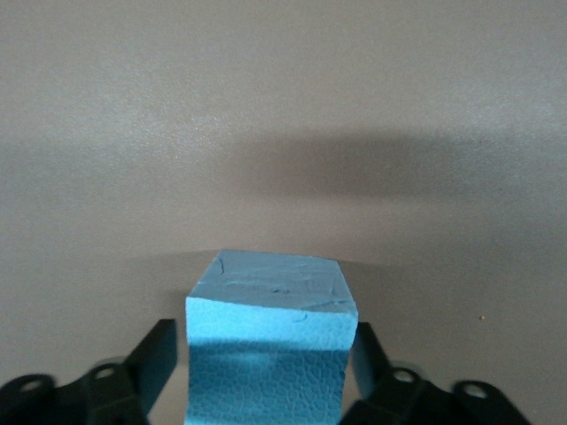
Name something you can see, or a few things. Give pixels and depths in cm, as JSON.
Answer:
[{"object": "block", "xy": [265, 346], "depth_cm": 11.5}]

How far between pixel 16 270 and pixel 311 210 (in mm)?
151

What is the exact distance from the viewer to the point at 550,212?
0.164 m

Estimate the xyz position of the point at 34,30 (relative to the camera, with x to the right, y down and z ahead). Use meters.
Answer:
(-0.111, -0.082, 0.151)

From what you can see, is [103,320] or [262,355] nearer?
[262,355]

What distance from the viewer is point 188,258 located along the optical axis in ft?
0.555

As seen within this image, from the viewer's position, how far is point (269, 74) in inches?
6.04

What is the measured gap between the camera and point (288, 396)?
0.119 m

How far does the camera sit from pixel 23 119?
15.8 centimetres

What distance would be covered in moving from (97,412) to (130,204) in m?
0.101

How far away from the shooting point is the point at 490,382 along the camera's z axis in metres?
0.181

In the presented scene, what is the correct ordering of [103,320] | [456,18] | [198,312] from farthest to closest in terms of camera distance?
[103,320], [456,18], [198,312]

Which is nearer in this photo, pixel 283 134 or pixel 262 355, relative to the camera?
pixel 262 355

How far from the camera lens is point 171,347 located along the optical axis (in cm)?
14.8

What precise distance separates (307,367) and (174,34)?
148 millimetres

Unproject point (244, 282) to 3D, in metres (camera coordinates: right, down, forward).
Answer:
(-0.016, 0.025, 0.131)

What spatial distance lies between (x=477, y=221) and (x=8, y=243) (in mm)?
231

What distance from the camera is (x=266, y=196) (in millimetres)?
163
